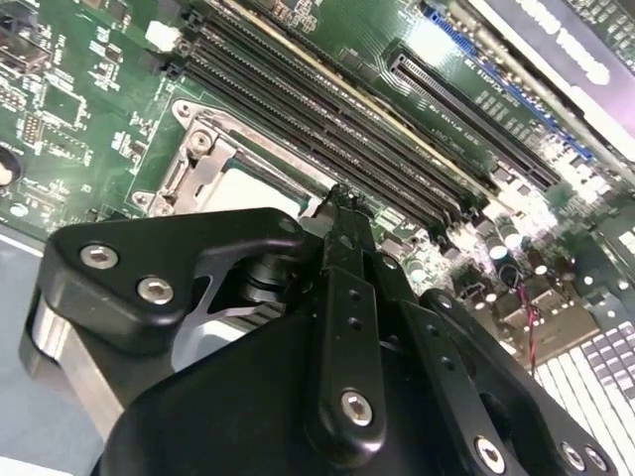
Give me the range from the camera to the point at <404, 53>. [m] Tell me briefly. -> Around 0.139 meters.
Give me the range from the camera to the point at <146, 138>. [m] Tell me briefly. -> Around 0.176 meters.
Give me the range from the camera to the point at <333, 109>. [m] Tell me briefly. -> Around 0.160 meters.
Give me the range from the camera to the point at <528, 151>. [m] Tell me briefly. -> Around 0.164 meters.
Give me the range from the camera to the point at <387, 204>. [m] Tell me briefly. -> Around 0.187 meters.
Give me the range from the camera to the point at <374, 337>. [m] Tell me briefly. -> Around 0.081 meters.
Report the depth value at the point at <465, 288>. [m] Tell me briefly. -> Depth: 0.212 meters.
